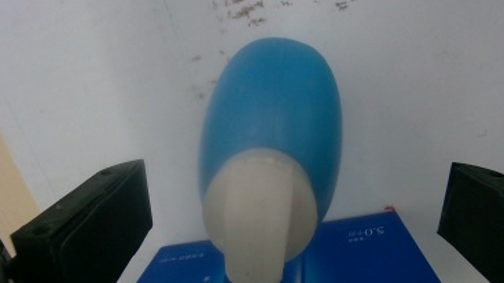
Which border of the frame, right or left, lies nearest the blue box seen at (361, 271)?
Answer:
right
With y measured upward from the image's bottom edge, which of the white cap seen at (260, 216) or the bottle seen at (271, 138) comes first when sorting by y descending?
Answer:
the bottle
